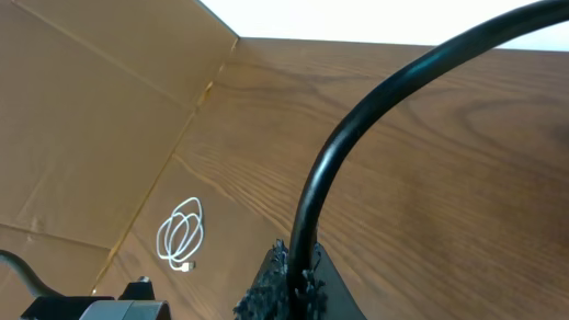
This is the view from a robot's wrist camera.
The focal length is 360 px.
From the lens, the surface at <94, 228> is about 32 inches away.
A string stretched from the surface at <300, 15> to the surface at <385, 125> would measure 11 inches.
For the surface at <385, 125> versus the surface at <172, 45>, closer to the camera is the surface at <385, 125>.
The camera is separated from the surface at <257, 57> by 32 inches.
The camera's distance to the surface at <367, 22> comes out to 22 inches.
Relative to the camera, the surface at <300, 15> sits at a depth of 25 inches.
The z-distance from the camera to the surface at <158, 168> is 34 inches.
